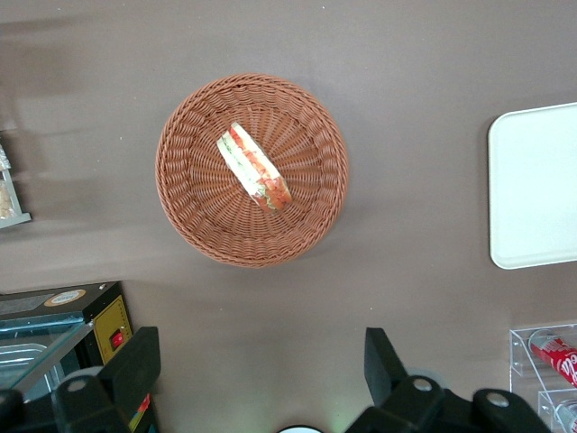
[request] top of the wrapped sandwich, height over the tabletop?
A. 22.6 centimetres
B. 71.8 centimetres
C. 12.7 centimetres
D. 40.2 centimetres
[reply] C.
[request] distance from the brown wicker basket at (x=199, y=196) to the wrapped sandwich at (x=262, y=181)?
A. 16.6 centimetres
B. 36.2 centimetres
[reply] A.
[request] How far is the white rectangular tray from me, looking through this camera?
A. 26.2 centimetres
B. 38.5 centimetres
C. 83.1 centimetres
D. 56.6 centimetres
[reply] D.
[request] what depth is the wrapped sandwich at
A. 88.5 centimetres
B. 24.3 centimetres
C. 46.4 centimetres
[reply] C.
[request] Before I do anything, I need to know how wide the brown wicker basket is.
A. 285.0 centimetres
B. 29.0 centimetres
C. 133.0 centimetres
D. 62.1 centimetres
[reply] B.
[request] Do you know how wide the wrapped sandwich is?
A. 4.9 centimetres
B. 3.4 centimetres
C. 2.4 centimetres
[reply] A.
